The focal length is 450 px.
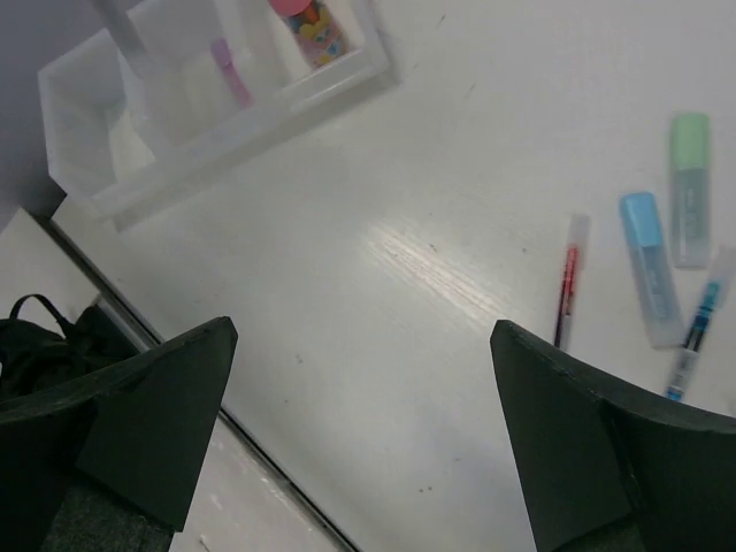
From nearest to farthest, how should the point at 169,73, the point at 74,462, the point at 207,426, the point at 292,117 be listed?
the point at 74,462, the point at 207,426, the point at 292,117, the point at 169,73

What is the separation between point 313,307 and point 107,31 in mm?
377

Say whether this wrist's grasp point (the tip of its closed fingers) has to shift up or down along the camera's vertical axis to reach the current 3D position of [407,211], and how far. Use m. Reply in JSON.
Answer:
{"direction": "up", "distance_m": 0.076}

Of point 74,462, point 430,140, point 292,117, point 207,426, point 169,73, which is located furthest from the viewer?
point 169,73

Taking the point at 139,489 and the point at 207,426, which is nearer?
the point at 139,489

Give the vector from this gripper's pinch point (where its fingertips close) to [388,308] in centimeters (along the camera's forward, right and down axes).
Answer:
(25.3, 1.5, 1.3)

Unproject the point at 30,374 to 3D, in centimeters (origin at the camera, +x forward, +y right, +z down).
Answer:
(34.1, -26.6, 7.8)

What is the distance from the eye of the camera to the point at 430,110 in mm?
428

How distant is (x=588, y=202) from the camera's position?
1.205 feet

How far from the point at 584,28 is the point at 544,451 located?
1.378 ft

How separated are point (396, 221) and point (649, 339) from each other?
0.23 meters

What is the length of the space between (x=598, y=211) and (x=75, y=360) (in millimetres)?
448

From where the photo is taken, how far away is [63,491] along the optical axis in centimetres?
7.1

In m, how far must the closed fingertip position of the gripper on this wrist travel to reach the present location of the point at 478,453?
0.25

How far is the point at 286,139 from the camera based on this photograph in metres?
0.47

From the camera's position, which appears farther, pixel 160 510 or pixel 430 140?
pixel 430 140

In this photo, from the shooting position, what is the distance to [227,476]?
0.41 meters

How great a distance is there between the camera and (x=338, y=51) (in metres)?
0.43

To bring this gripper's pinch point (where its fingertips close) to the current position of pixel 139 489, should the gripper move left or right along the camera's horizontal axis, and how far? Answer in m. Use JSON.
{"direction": "left", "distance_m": 0.044}

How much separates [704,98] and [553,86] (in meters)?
0.12

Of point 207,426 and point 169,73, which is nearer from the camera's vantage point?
point 207,426

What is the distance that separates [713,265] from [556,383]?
317mm

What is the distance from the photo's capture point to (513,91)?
407 millimetres

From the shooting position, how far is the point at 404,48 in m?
0.45

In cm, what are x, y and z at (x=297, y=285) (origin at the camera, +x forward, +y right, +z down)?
(43.5, -7.8, 1.2)

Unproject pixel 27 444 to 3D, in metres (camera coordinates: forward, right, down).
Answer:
(0.064, -0.050, 0.025)

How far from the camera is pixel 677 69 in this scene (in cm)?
36.7
